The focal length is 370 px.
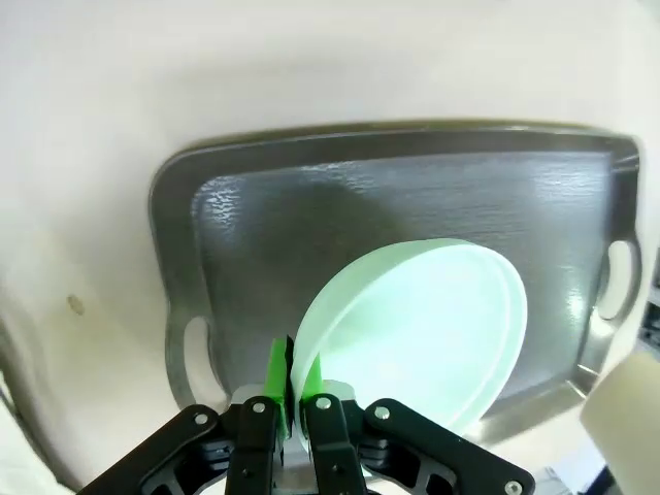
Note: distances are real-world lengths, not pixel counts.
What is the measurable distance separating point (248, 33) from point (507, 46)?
0.182m

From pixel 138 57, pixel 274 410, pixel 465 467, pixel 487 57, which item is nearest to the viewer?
pixel 465 467

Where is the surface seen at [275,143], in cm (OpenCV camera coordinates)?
(-2.5, -6.1, 19.7)

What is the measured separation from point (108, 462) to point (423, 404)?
0.949ft

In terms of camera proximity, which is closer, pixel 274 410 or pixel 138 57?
pixel 274 410

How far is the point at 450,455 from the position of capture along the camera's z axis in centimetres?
8.5

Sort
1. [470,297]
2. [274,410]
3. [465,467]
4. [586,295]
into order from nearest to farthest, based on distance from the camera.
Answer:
1. [465,467]
2. [274,410]
3. [470,297]
4. [586,295]

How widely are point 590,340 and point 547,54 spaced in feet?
0.945

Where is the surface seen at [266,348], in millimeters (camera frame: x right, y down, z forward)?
(-38, 64, 252)

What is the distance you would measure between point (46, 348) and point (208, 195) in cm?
17.9

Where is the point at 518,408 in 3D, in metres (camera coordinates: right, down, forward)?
(0.202, 0.158, 0.327)

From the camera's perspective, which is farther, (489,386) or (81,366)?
(81,366)

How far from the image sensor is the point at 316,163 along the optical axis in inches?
8.67

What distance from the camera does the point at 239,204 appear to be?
0.724 ft

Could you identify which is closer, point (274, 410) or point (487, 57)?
point (274, 410)

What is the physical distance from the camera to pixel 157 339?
0.792 ft

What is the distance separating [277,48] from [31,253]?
0.213m

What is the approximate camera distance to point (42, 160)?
18.9 cm

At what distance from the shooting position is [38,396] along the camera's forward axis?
0.777 feet

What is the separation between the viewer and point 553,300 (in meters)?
0.293

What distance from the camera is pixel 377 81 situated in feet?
0.705

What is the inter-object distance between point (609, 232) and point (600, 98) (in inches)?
4.94

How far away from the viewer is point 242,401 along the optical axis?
0.111 meters
